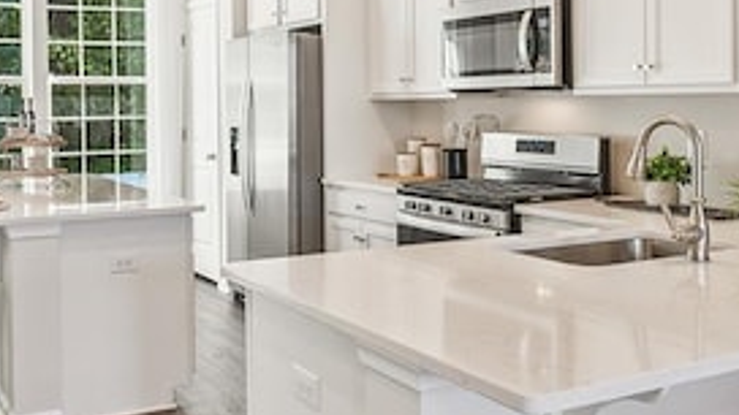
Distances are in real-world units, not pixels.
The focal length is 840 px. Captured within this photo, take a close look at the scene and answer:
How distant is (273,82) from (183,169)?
185 cm

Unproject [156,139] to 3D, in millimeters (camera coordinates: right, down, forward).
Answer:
(-1698, -536, 6511)

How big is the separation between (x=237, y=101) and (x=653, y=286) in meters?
3.92

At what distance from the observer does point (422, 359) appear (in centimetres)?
145

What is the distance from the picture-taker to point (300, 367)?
1929mm

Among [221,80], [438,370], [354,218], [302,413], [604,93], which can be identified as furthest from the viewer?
[221,80]

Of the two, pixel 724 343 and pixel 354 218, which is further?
pixel 354 218

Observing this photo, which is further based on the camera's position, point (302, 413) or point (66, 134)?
point (66, 134)

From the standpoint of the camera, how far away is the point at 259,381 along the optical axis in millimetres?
2081

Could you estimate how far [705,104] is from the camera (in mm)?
3659

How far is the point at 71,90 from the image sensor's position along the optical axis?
6.23m

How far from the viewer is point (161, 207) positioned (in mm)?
3595

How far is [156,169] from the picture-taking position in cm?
657

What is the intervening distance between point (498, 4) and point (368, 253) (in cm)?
219

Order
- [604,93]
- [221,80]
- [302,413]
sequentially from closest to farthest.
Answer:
[302,413] < [604,93] < [221,80]

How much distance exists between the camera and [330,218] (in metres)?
5.02

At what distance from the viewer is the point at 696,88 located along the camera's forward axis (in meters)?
3.33

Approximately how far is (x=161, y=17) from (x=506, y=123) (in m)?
3.09

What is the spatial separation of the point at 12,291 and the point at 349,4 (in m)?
2.61

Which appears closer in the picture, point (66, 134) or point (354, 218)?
point (354, 218)

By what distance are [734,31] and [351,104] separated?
2.33 m

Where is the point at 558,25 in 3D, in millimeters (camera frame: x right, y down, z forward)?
(811, -811, 3806)

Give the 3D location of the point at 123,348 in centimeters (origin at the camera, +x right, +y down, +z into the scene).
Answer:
(-108, 61, 366)
